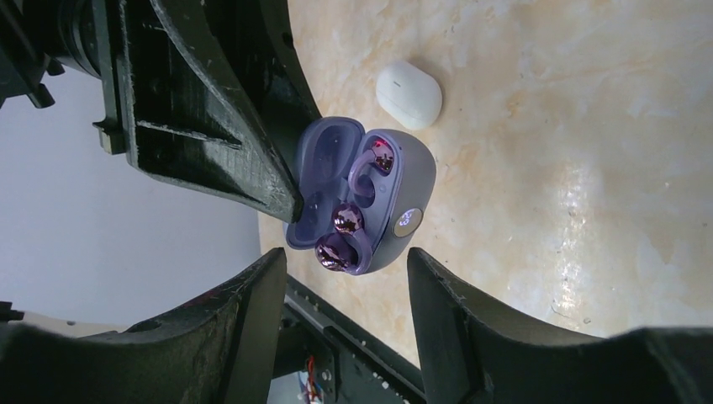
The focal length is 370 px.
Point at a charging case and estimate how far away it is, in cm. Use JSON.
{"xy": [335, 140], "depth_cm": 14.2}
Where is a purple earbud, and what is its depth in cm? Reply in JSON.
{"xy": [377, 156], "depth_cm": 13.5}
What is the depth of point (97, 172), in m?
0.638
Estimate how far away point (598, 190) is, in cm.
17.4
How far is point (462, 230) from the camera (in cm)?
25.3
